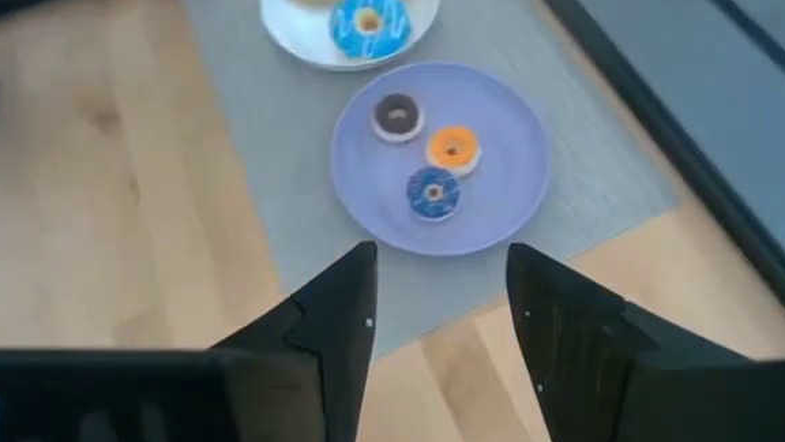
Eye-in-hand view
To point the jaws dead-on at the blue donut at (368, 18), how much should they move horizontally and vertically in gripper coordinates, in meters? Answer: left 0.041 metres and up 0.071 metres
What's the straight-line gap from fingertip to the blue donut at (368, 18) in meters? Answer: 0.400 metres
